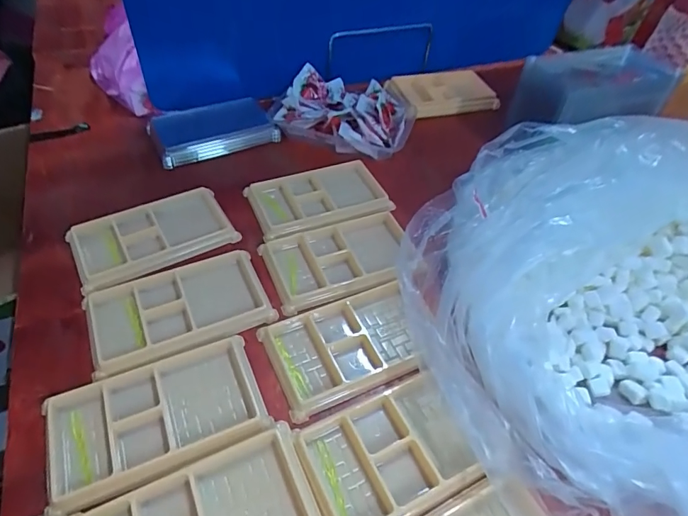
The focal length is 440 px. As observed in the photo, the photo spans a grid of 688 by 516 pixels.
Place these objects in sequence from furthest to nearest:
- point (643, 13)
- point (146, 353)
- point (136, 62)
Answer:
point (643, 13), point (136, 62), point (146, 353)

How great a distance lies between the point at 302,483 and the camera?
0.269 m

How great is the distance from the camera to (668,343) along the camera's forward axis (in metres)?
0.363

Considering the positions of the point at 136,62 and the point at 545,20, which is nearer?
the point at 136,62

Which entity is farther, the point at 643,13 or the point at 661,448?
the point at 643,13

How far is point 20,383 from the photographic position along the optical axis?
30.0 cm

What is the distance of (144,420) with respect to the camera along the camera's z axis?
11.27 inches

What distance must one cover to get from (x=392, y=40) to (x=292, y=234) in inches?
15.63

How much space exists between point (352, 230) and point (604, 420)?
250 mm

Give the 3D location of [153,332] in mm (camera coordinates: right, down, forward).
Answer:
(-153, 60, 342)

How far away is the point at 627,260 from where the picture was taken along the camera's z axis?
14.66 inches

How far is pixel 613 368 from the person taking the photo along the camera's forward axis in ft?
1.128

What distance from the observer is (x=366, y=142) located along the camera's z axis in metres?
0.507

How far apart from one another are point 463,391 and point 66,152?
47.7cm

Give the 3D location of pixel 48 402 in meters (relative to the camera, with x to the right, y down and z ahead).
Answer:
(-0.200, 0.097, 0.286)

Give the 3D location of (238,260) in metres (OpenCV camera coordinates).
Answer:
(-0.095, 0.002, 0.387)

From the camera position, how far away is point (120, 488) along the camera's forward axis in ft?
0.840

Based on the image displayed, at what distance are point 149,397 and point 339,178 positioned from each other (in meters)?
0.297

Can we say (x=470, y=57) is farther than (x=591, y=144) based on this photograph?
Yes

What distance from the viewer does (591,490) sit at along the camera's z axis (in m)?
0.259

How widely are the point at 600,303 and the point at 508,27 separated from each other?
470mm

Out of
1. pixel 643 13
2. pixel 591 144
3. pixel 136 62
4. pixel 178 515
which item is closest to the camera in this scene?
pixel 178 515

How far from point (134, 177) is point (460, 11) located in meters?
0.449
